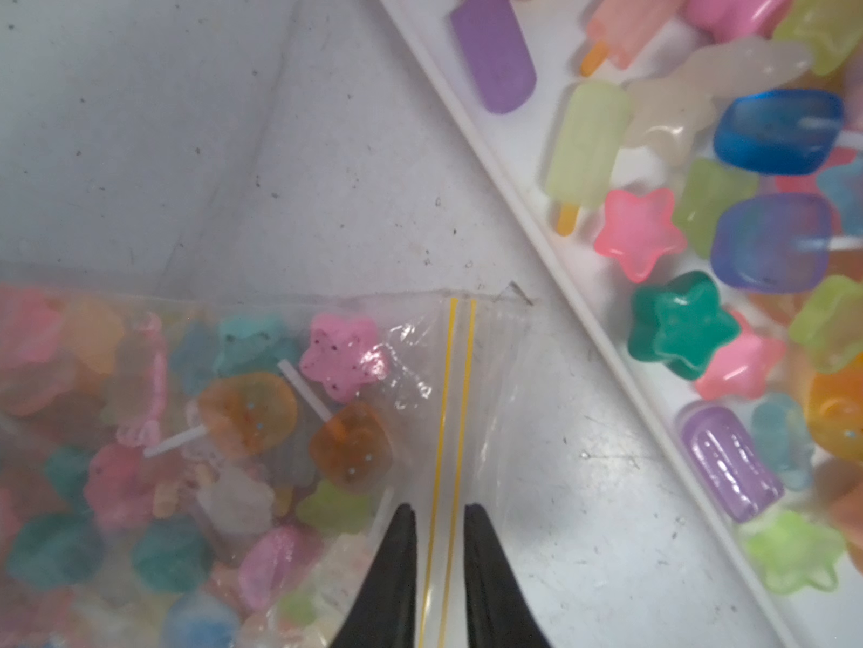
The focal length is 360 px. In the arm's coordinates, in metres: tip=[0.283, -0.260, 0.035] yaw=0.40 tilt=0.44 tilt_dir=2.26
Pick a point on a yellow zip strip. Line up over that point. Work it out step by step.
Yellow zip strip: pixel (444, 401)
Going straight down, the gripper lands at: (454, 493)
Error right in the picture ≈ -0.003 m
Error up in the picture ≈ 0.027 m
Picture right, in the arm's axes = (cos(yaw), sin(yaw)) = (cos(0.40), sin(0.40)) = (0.921, 0.389)
Picture up, in the arm's axes = (-sin(yaw), cos(yaw)) = (-0.389, 0.921)
Move = error right × picture right + error up × picture up = -0.003 × (0.921, 0.389) + 0.027 × (-0.389, 0.921) = (-0.013, 0.024) m
Target = tip + move = (0.283, -0.260) + (-0.013, 0.024) = (0.270, -0.236) m
Length of the move = √((-0.013)² + 0.024²) = 0.027 m
Lined up before moving (within 0.02 m)? 0.027 ≥ 0.02, so no
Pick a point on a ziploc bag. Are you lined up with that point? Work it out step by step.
Ziploc bag: pixel (157, 503)
Going straight down, the gripper lands at: (454, 493)
Error right in the picture ≈ -0.083 m
Error up in the picture ≈ 0.001 m
Picture right, in the arm's axes = (cos(yaw), sin(yaw)) = (cos(0.40), sin(0.40)) = (0.921, 0.389)
Picture up, in the arm's axes = (-sin(yaw), cos(yaw)) = (-0.389, 0.921)
Move = error right × picture right + error up × picture up = -0.083 × (0.921, 0.389) + 0.001 × (-0.389, 0.921) = (-0.077, -0.031) m
Target = tip + move = (0.283, -0.260) + (-0.077, -0.031) = (0.206, -0.291) m
Length of the move = √((-0.077)² + (-0.031)²) = 0.083 m
Lined up (within 0.02 m)? 0.083 ≥ 0.02, so no
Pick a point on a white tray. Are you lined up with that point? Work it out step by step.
White tray: pixel (847, 617)
Going straight down, the gripper lands at: (454, 493)
Error right in the picture ≈ 0.107 m
Error up in the picture ≈ -0.026 m
Picture right, in the arm's axes = (cos(yaw), sin(yaw)) = (cos(0.40), sin(0.40)) = (0.921, 0.389)
Picture up, in the arm's axes = (-sin(yaw), cos(yaw)) = (-0.389, 0.921)
Move = error right × picture right + error up × picture up = 0.107 × (0.921, 0.389) + (-0.026) × (-0.389, 0.921) = (0.109, 0.018) m
Target = tip + move = (0.283, -0.260) + (0.109, 0.018) = (0.392, -0.242) m
Length of the move = √(0.109² + 0.018²) = 0.110 m
Lined up (within 0.02 m)? 0.110 ≥ 0.02, so no
